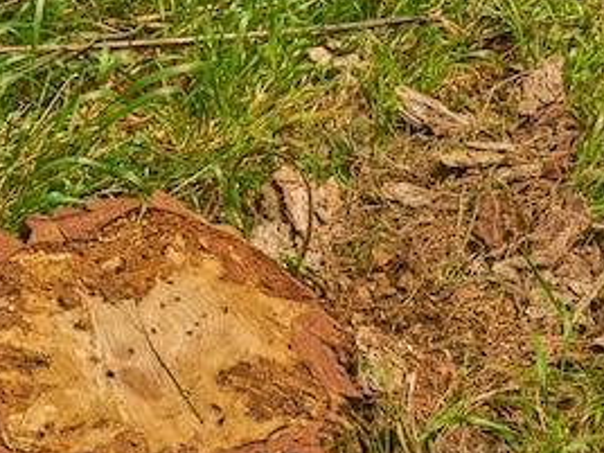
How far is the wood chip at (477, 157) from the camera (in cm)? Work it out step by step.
Endpoints: (436, 158), (509, 158)
True span ~ 19.1 cm
Span in pixels = 509 - 436 = 73 px
Focal length ~ 1400 px
Distance = focal length * true span / span in pixels = 1400 * 19.1 / 73 = 366.3 cm
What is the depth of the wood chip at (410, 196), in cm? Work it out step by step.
Endpoints: (381, 187), (431, 202)
True span ~ 13.3 cm
Span in pixels = sqrt((431 - 381)**2 + (202 - 187)**2) = 52 px
Distance = focal length * true span / span in pixels = 1400 * 13.3 / 52 = 358.1 cm
